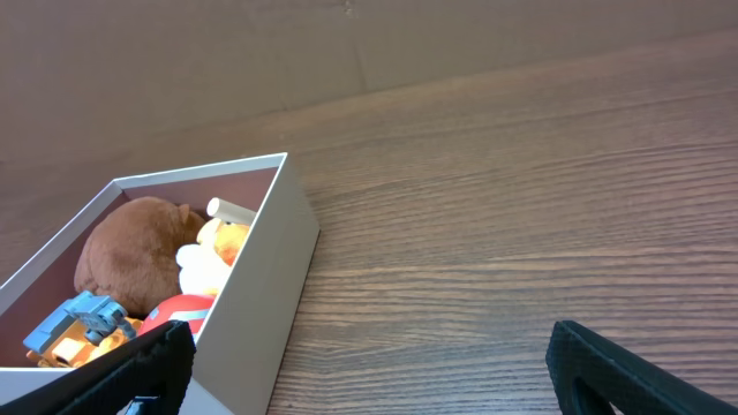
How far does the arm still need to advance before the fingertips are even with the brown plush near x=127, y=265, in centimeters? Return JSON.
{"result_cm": 17.7}
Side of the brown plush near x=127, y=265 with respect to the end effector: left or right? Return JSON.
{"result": "left"}
